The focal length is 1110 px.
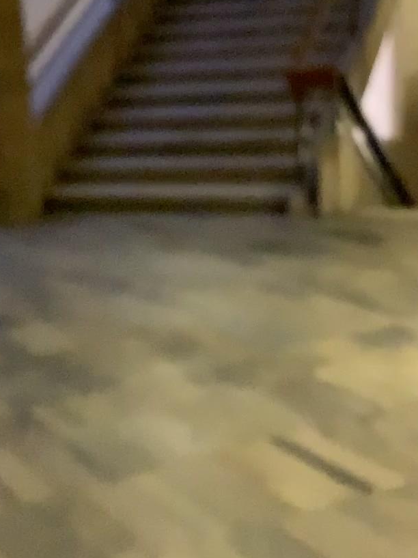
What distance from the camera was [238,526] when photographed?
9.71 ft

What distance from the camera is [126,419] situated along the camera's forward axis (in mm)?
3772

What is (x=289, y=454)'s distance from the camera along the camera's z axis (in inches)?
134

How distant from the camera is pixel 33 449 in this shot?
354 cm

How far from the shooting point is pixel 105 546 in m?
2.88
